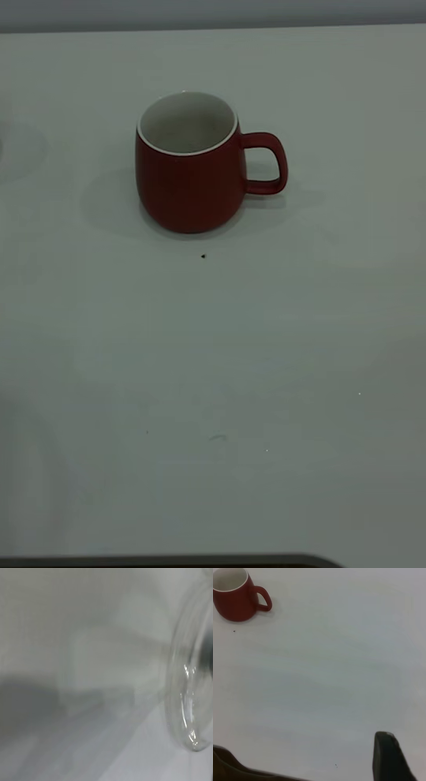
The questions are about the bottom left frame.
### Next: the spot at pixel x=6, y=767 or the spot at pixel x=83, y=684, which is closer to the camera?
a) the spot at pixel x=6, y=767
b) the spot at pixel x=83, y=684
a

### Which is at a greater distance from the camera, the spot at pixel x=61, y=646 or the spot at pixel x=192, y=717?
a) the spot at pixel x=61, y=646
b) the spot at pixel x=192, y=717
b

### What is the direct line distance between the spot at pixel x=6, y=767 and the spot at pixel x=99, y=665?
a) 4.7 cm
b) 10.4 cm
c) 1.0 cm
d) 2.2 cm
a

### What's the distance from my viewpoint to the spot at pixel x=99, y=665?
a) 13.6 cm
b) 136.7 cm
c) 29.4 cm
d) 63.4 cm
a

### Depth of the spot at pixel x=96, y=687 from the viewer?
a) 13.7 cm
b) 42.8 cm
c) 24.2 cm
a

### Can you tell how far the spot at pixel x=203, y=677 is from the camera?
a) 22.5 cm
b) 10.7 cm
a

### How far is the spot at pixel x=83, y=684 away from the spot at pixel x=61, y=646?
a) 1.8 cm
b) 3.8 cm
a

